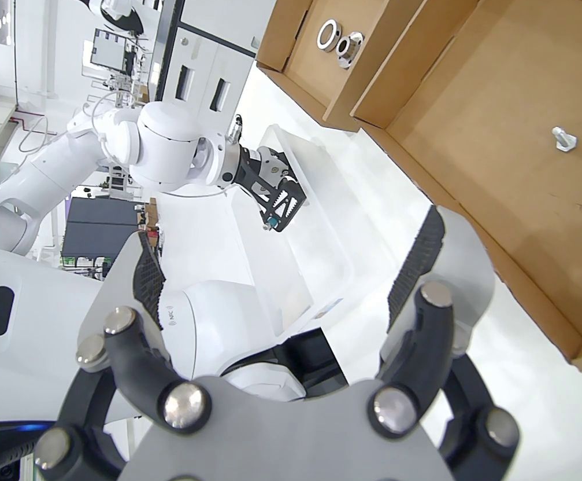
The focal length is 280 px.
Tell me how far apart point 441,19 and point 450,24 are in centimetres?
1.6

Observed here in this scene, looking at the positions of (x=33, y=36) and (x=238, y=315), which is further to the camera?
(x=33, y=36)

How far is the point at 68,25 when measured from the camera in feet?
14.315

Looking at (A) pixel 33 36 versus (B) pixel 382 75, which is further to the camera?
(A) pixel 33 36

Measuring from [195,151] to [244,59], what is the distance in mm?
760

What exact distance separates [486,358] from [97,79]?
6.570 meters

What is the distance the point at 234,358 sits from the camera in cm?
51.0

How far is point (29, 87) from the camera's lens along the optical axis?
15.832 ft

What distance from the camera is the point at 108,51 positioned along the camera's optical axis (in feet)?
13.949

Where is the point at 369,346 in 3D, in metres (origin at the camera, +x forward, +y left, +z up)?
(0.393, -0.106, -0.148)

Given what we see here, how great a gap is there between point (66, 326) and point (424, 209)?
0.496 metres

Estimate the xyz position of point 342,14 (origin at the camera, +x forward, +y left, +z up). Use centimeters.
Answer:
(44.7, -8.8, 39.9)

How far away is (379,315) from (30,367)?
17.34 inches

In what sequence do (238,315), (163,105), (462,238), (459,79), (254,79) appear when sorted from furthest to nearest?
(254,79) > (238,315) > (163,105) > (459,79) > (462,238)

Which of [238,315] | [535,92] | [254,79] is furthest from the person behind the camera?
[254,79]

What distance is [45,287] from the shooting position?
1.287 ft

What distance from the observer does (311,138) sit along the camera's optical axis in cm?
51.2

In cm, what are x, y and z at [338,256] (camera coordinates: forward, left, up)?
(44.9, -7.1, -2.6)

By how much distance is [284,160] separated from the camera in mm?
433

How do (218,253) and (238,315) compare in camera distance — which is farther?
(218,253)

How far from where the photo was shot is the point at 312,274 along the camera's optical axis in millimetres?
495

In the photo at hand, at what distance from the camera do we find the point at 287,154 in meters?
0.391

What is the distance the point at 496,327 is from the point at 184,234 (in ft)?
11.182
